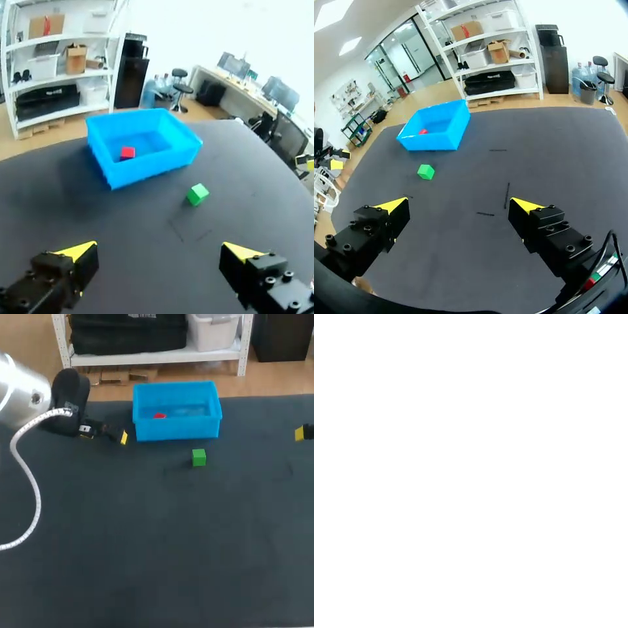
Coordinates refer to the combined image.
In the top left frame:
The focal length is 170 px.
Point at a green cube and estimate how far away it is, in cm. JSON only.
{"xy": [197, 194], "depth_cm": 33.2}
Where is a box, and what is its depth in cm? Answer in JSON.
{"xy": [151, 165], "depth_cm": 33.4}
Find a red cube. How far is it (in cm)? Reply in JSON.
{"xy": [127, 152], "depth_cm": 34.9}
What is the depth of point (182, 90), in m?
2.021
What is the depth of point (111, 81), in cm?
153.8
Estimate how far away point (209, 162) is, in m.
0.459
